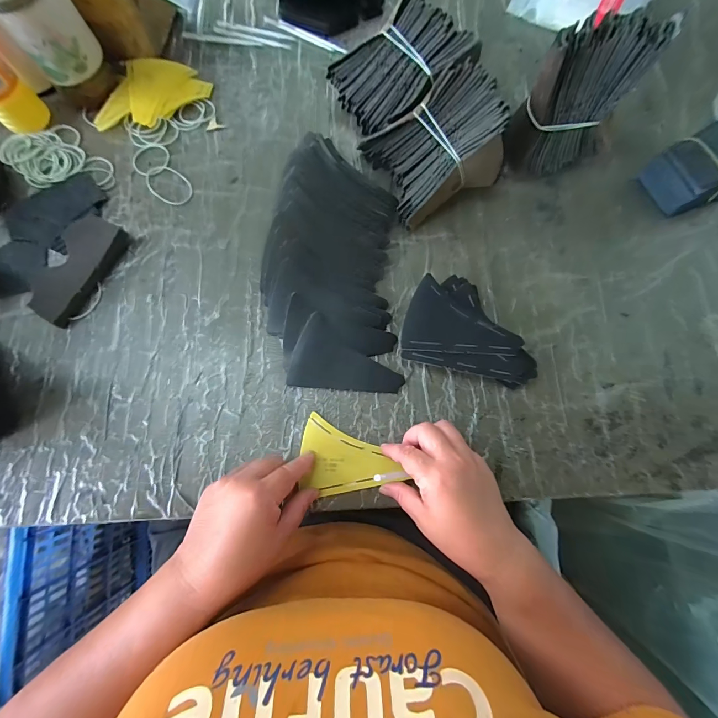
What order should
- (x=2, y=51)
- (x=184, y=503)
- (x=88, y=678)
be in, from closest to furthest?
1. (x=88, y=678)
2. (x=184, y=503)
3. (x=2, y=51)

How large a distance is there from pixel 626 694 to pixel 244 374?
0.415m

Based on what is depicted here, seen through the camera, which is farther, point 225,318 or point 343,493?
point 225,318

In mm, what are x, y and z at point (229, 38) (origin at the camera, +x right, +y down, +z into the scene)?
(-180, -445, 467)

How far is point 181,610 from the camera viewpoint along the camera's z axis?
0.808 ft

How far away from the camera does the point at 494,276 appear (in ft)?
1.304

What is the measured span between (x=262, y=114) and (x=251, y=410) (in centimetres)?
39.1

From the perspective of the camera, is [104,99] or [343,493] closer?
[343,493]

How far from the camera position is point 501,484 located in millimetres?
342

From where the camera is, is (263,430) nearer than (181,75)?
Yes

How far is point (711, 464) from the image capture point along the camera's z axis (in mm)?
353

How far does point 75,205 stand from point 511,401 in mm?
553

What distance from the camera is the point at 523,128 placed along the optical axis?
38.9cm

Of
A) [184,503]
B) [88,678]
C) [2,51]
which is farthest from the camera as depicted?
[2,51]

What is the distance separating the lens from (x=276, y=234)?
37.5cm

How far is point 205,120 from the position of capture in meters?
0.439

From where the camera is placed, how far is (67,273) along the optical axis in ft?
1.246

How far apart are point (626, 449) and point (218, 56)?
70.6 cm

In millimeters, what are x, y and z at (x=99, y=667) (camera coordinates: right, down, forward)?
(-185, 221, 240)

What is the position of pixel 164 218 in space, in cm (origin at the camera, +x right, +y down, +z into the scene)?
(-23.7, -17.0, 40.8)

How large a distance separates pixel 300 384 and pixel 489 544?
0.229 meters

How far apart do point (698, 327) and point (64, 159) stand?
2.582 ft

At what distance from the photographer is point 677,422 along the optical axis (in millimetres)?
362
